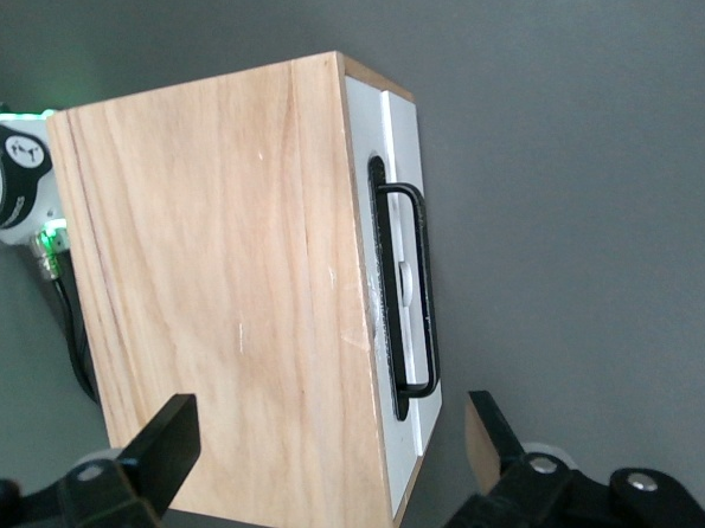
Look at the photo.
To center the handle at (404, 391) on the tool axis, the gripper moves 0.04 metres to the right and 0.06 metres down.
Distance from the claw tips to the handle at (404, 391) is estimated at 0.20 metres.
